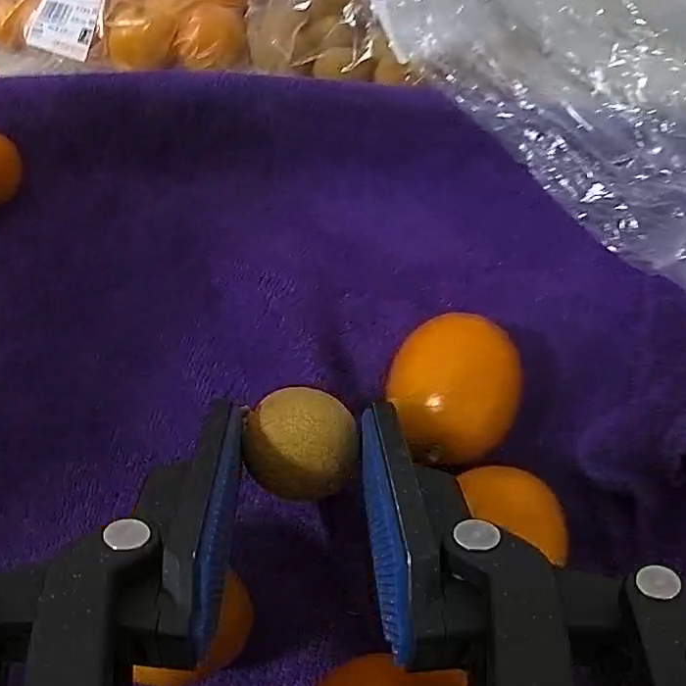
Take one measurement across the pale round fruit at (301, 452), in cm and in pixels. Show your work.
True size ≈ 2.3 cm
Opposite edges: (301, 387), (301, 501)
Size in pixels = 501 - 387 = 114 px
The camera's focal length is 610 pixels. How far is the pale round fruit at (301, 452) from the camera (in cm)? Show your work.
Depth = focal length * true size / size in pixels = 610 * 2.3 / 114 = 12.3 cm
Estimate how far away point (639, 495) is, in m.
0.116
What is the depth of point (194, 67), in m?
0.261
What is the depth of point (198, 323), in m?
0.171
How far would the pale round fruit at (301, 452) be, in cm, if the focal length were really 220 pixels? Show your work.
Depth = focal length * true size / size in pixels = 220 * 2.3 / 114 = 4.4 cm
